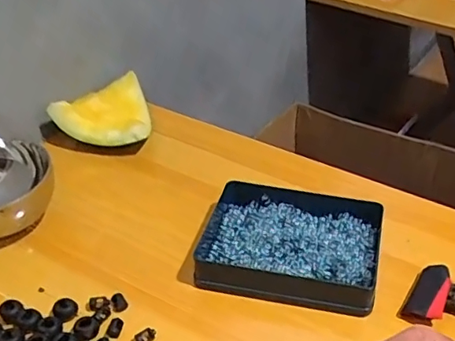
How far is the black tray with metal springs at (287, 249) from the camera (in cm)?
44.3
